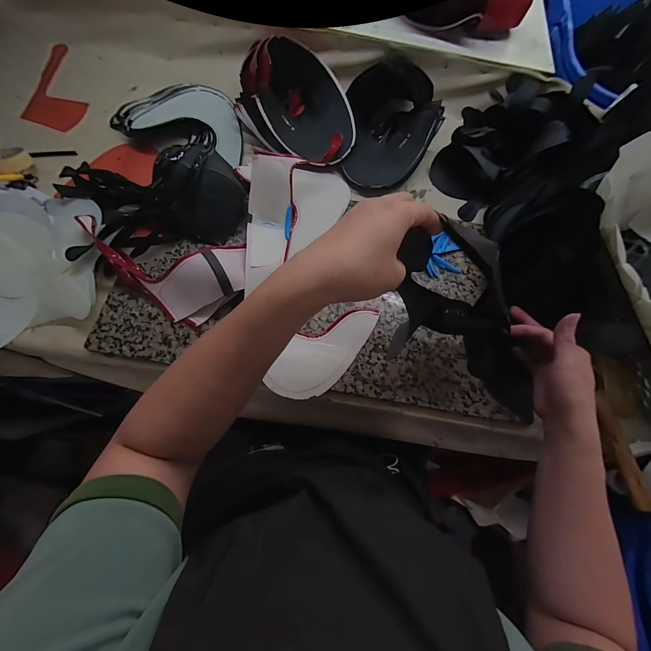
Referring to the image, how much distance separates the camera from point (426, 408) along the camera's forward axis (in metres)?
0.398

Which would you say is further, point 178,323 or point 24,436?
point 24,436

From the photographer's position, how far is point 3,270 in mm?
413

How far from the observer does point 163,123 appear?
511mm

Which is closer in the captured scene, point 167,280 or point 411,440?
point 167,280

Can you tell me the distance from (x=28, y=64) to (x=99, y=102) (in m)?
0.192

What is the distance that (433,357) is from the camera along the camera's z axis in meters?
0.419

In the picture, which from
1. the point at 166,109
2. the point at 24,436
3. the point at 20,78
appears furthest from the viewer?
the point at 24,436

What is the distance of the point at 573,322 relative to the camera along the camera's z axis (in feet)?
1.034

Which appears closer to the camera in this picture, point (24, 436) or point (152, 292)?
point (152, 292)

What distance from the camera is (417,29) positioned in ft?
1.762

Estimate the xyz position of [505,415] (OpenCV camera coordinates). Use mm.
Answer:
(260, 130, 400)

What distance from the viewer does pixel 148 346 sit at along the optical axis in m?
0.391

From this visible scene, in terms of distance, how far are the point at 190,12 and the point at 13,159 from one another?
435 millimetres

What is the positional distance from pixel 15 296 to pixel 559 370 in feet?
2.432

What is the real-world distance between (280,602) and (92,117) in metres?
0.820

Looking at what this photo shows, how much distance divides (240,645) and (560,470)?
0.354 meters

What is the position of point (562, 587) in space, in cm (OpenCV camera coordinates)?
(24.8, 27.3, 28.9)

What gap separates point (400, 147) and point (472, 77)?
21.8 cm

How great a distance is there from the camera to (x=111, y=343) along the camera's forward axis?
38.5 centimetres

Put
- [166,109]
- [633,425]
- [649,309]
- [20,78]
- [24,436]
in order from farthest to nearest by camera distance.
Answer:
[24,436]
[20,78]
[166,109]
[633,425]
[649,309]

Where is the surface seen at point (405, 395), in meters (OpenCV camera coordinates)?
(0.115, 0.101, 0.397)

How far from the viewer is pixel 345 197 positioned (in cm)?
51.0
